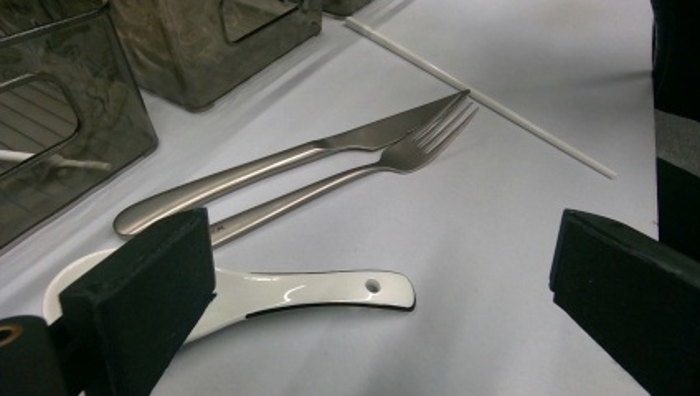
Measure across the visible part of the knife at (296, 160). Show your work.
Physical span ≈ 19.9 cm
Edges: (113, 225), (438, 111)
Span in the image = √((438 - 113)² + (225 - 111)²) = 344 px
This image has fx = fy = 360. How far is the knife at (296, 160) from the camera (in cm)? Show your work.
Distance from the camera = focal length × physical span / span in the image = 360 × 19.9 / 344 = 20.8 cm
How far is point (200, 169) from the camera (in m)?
0.197
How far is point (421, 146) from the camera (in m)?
0.220
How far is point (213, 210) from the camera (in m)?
0.179
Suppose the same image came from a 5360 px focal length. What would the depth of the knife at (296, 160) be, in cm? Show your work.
Distance from the camera = focal length × physical span / span in the image = 5360 × 19.9 / 344 = 310.1 cm
